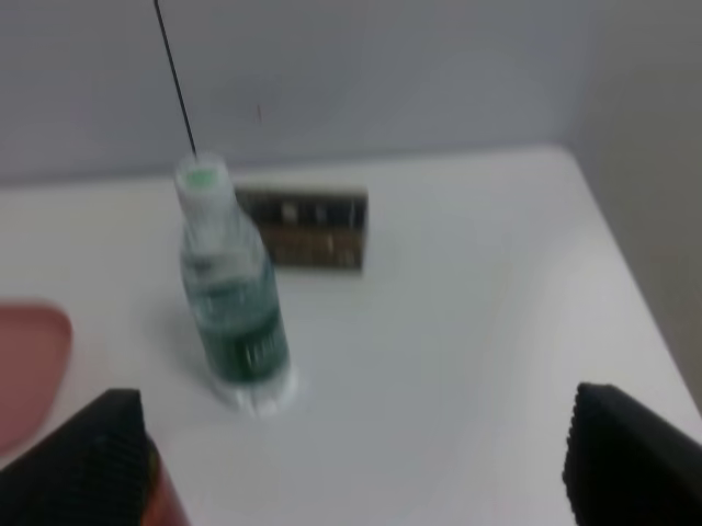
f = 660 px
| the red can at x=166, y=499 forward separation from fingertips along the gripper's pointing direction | 19.7 cm |
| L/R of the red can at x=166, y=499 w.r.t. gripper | left |
